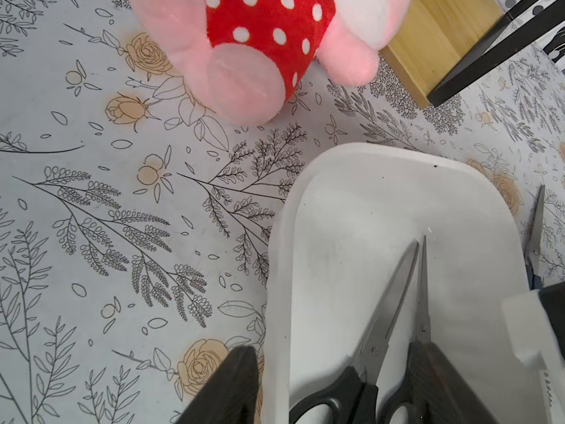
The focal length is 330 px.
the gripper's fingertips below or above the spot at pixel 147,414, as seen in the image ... above
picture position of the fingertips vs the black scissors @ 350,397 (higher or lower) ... higher
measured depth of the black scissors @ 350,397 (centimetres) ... 19.6
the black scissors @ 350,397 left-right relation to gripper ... right
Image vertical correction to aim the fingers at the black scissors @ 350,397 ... down
